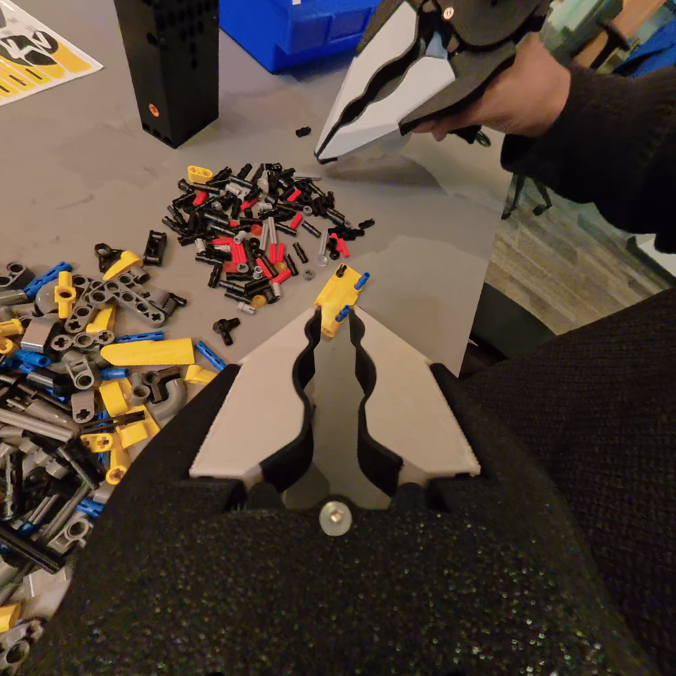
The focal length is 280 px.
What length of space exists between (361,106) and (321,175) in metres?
0.06

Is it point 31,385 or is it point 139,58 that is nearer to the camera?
point 31,385

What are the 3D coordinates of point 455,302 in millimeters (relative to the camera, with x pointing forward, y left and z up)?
(253, -104, 32)

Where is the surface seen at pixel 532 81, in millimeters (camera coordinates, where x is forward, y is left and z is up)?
(202, -139, 183)

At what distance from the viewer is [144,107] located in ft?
0.61

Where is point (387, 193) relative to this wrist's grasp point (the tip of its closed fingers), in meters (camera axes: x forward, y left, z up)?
(0.121, -0.048, 0.125)

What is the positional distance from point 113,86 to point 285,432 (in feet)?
0.94

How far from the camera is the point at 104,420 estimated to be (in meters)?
0.13

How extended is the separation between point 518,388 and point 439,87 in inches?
8.29

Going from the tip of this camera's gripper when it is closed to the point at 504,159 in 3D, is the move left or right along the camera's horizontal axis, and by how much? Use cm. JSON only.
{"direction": "right", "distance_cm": 15.8}

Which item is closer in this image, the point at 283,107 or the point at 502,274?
the point at 283,107

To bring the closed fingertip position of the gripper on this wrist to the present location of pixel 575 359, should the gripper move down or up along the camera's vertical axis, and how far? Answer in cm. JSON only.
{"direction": "down", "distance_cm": 2.9}

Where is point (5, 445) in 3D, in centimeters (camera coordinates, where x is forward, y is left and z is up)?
(11.3, 13.3, -4.3)

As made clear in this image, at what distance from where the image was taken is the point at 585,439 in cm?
15.4

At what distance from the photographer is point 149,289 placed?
0.532 feet

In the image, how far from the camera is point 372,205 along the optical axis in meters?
0.26

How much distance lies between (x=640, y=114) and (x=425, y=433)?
300 millimetres

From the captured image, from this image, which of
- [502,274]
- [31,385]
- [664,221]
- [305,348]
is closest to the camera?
[305,348]

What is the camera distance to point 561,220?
2.03 metres

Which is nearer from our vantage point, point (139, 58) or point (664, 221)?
point (139, 58)

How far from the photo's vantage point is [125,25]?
15.0cm

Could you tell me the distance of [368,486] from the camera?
0.17 m

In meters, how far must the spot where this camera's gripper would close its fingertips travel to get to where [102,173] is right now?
0.17

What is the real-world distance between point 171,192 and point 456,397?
21.5 cm

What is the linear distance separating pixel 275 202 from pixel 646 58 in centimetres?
237.6

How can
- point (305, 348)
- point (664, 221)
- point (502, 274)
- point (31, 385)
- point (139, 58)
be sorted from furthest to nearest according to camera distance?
point (502, 274) → point (664, 221) → point (139, 58) → point (31, 385) → point (305, 348)

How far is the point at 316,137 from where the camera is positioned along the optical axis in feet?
0.87
